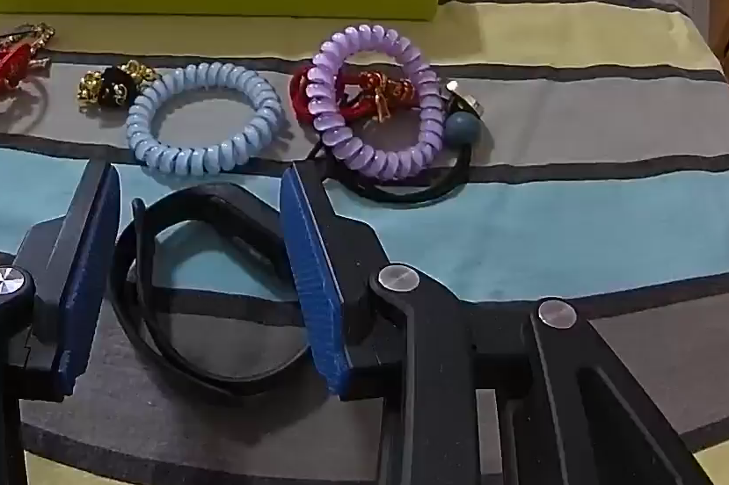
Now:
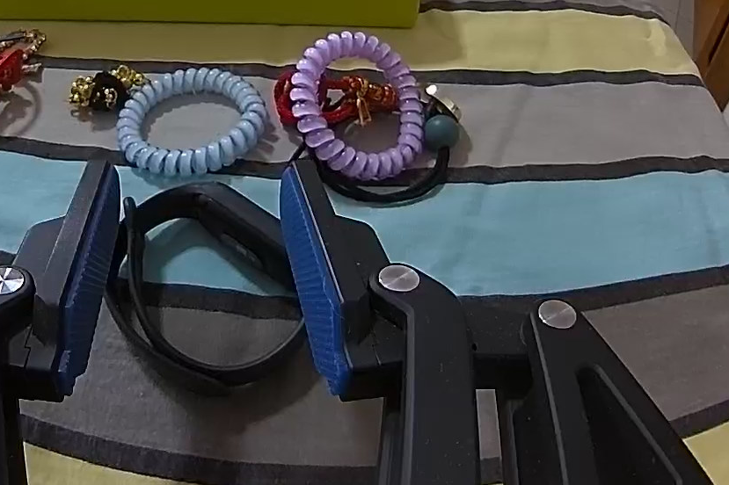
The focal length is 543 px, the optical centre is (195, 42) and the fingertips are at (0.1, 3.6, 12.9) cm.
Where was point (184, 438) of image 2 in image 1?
[193, 449]
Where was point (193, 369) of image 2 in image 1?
[203, 380]
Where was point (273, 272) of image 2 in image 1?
[285, 276]
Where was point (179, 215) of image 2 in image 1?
[190, 217]
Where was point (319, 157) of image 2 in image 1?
[337, 156]
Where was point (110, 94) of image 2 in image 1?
[119, 90]
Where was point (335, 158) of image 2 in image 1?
[353, 157]
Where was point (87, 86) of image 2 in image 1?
[96, 82]
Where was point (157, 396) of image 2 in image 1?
[166, 406]
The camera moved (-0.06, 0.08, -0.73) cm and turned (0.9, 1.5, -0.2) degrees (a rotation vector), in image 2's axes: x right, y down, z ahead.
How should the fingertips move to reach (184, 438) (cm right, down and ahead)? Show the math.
Same point in image 1: (193, 449)
Lens distortion: too large to triangulate
Depth by eye ≈ 11.2 cm
Right of the camera ≈ -0.3 cm
Down from the camera ≈ 10.2 cm
From the fingertips = (right, down, depth) - fingertips = (-0.3, 10.2, 11.2) - (0.1, 3.6, 12.9) = (-0.4, 6.6, -1.7) cm
Between the fingers? no
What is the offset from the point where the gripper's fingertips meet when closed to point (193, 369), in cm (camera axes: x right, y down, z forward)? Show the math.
Same point in image 1: (203, 380)
Lens distortion: too large to triangulate
Depth by eye ≈ 11.8 cm
Right of the camera ≈ -0.1 cm
Down from the camera ≈ 8.2 cm
From the fingertips = (right, down, depth) - fingertips = (-0.1, 8.2, 11.8) - (0.1, 3.6, 12.9) = (-0.2, 4.6, -1.1) cm
Between the fingers? no
